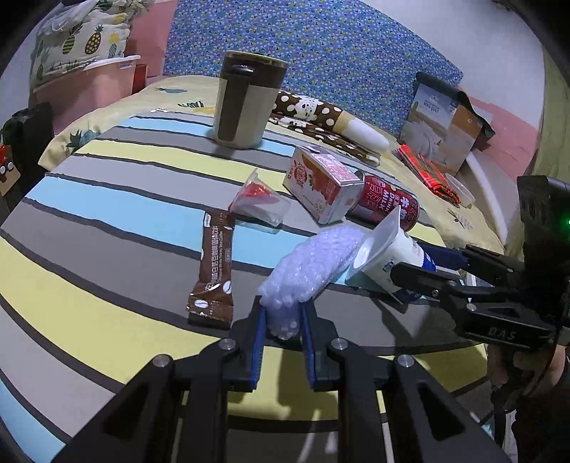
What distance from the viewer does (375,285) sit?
6.92 inches

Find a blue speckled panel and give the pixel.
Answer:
(320, 57)

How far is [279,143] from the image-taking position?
0.327m

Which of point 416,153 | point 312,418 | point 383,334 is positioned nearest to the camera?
point 312,418

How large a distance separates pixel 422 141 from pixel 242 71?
1.292 m

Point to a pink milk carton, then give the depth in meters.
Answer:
[324,188], 0.192 meters

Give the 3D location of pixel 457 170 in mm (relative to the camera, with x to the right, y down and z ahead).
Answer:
(1121, -478, 1000)

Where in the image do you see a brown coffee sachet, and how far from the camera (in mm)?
(213, 270), 133 mm

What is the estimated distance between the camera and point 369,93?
3.485 feet

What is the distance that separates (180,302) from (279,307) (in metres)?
0.062

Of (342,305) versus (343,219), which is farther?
(343,219)

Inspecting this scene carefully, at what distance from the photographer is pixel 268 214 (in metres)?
0.180

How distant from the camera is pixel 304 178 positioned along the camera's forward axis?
0.688 ft

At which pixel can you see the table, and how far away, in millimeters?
(106,221), 137 millimeters

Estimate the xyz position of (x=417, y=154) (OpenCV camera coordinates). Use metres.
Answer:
(0.689, -0.466, 0.890)

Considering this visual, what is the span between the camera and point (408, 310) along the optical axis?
170 mm

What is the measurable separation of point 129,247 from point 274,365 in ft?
0.415

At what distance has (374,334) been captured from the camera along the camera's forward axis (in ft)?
0.474

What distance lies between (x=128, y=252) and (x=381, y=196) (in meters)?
0.237

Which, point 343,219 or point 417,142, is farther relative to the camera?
point 417,142

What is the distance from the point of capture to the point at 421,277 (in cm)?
12.7
